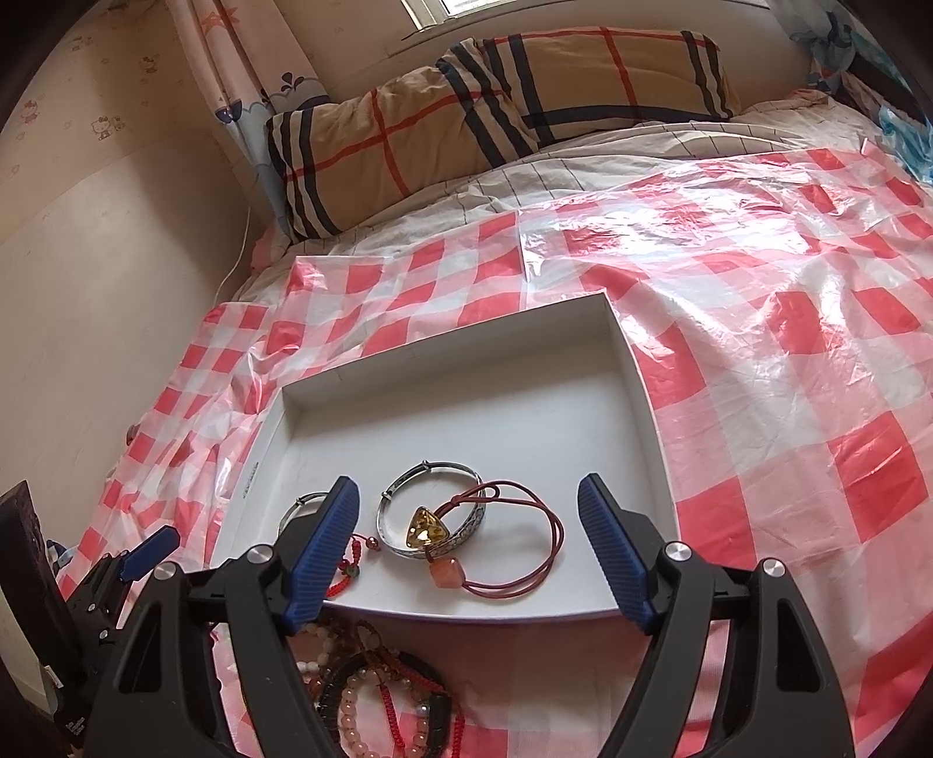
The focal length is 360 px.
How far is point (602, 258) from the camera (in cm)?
31.3
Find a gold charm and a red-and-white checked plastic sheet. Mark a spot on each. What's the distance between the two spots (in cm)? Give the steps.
Gold charm: pixel (425, 530), depth ≈ 17.0 cm
Red-and-white checked plastic sheet: pixel (769, 288), depth ≈ 17.8 cm
Difference in the image plane ≈ 27.3 cm
Depth difference = 17.8 - 17.0 = 0.8 cm
Straight-line distance = √(difference in the image plane² + depth difference²) = √(27.3² + 0.8²) = 27.3 cm
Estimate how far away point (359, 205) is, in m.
0.742
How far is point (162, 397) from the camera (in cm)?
51.9
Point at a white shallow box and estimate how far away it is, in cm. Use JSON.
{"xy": [536, 398], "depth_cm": 22.6}
